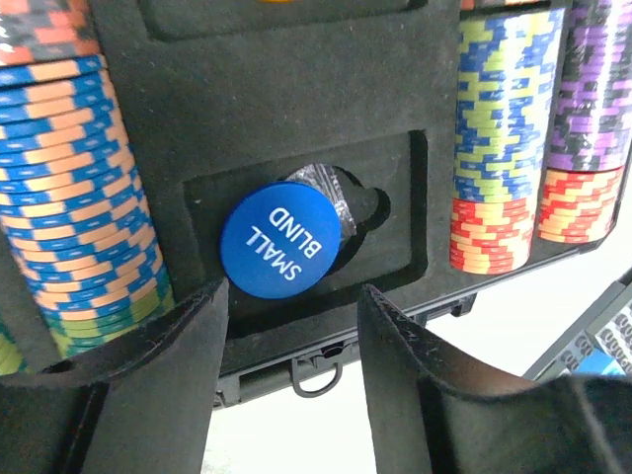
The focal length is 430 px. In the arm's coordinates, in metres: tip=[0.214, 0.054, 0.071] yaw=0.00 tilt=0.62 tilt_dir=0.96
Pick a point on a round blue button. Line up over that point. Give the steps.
Round blue button: at (280, 237)
Going straight down, the gripper lands at: (274, 265)
Error right in the image ≈ 0.003 m
Error up in the image ≈ 0.011 m
Image right, in the arm's axes = (cos(yaw), sin(yaw)) = (cos(0.00), sin(0.00)) = (1.000, 0.000)
Image up, in the arm's axes = (-sin(yaw), cos(yaw)) = (0.000, 1.000)
Move = error right · image right + error up · image up = 0.003 · (1.000, 0.000) + 0.011 · (0.000, 1.000) = (0.003, 0.011) m
Goal = tip + move = (0.214, 0.054) + (0.003, 0.011) = (0.217, 0.065) m
Length of the move = √(0.003² + 0.011²) = 0.011 m
Lined up before the move (within 0.02 m)? 0.011 < 0.02, so yes
